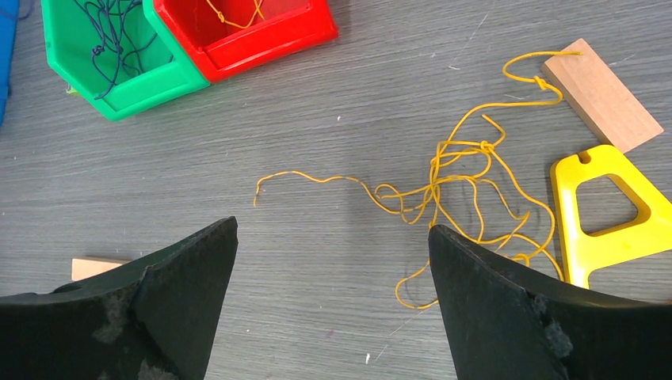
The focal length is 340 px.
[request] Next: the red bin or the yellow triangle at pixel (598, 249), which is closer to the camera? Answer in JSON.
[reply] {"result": "yellow triangle"}
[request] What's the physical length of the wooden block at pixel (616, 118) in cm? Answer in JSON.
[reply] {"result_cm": 7.1}
